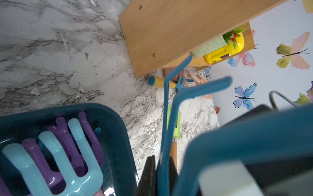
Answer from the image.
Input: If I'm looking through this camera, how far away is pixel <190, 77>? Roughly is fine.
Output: Pixel <190, 77> sits about 19 inches away.
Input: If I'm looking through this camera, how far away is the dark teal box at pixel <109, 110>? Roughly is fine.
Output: The dark teal box at pixel <109, 110> sits about 6 inches away.
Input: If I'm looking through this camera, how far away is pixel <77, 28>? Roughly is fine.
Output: Pixel <77, 28> sits about 8 inches away.
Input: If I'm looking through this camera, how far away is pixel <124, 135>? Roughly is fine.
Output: Pixel <124, 135> sits about 6 inches away.
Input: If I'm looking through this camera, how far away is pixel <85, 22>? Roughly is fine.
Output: Pixel <85, 22> sits about 8 inches away.
